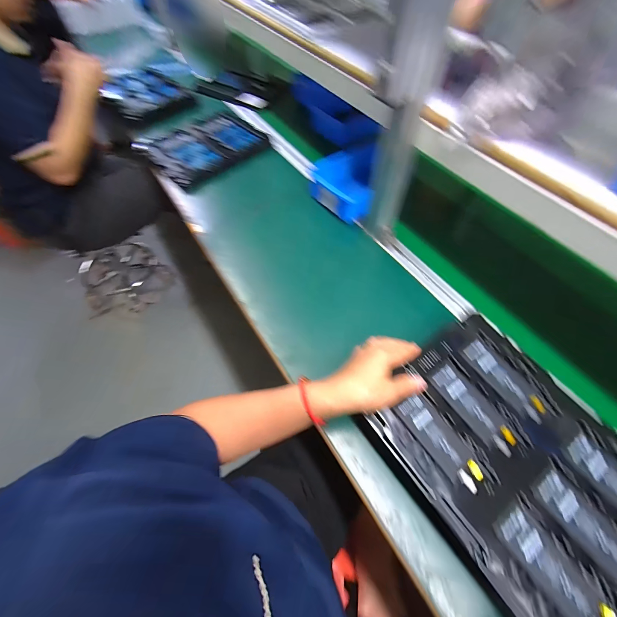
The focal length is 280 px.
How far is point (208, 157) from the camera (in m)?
0.721
